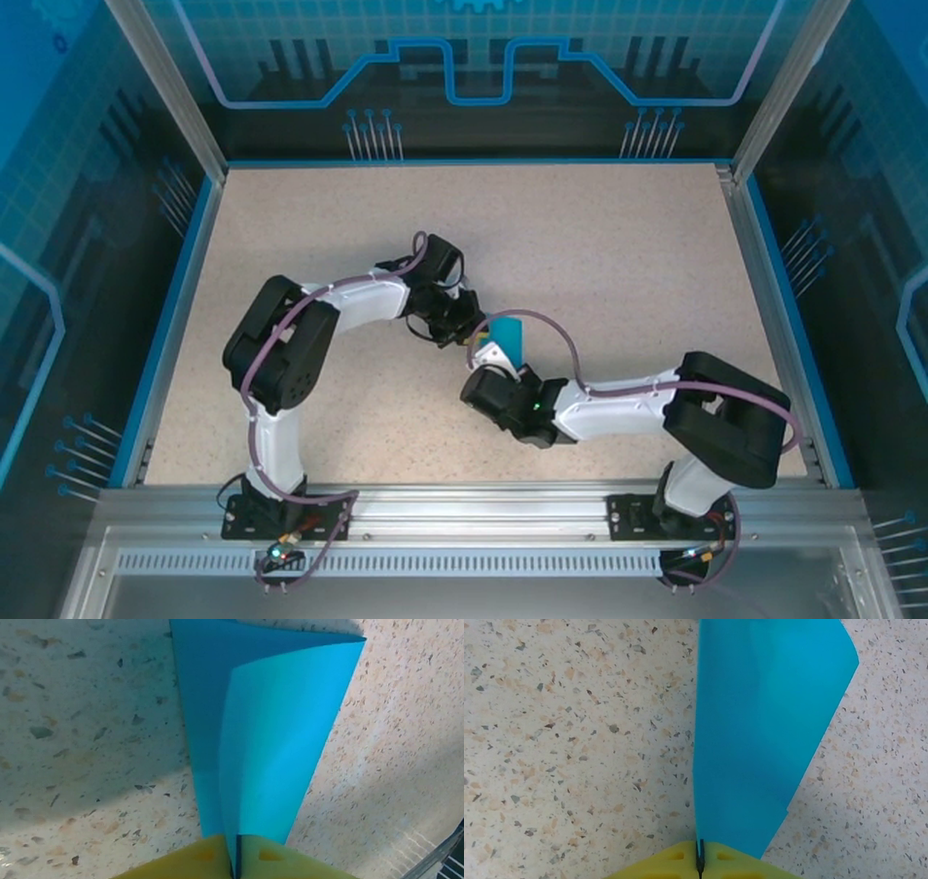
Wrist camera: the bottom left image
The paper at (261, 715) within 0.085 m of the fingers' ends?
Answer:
Yep
